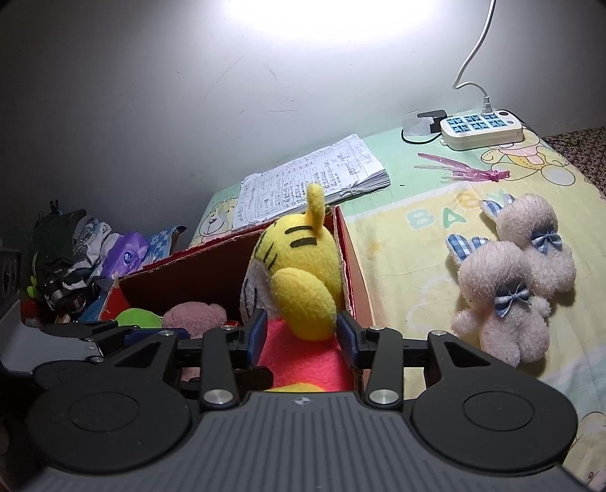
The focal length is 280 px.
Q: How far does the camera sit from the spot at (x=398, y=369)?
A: I'd say 0.068 meters.
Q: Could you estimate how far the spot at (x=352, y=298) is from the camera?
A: I'd say 0.179 meters.
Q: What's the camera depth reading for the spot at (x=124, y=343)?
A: The camera is 0.174 meters from the spot at (x=124, y=343).
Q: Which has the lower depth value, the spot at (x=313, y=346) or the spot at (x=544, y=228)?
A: The spot at (x=313, y=346) is closer to the camera.
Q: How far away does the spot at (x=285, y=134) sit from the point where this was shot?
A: Somewhere near 0.628 meters.
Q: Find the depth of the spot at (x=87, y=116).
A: That's 0.547 meters.
